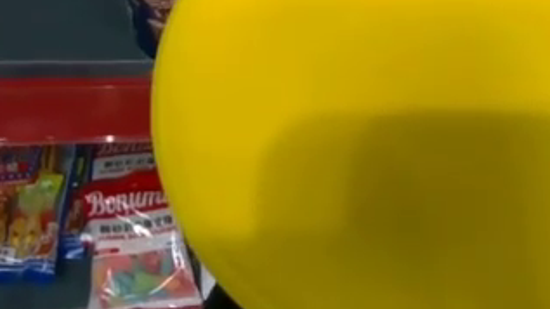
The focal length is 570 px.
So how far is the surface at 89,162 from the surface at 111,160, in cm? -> I'd say 2.9 centimetres.
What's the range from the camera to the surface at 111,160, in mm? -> 784 millimetres from the camera.
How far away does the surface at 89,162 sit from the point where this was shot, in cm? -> The camera is 78.9 centimetres from the surface at 89,162.
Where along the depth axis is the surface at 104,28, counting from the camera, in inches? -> Its depth is about 14.6 inches.
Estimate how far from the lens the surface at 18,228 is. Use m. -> It's about 0.734 metres away.
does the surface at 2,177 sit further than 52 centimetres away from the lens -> Yes.
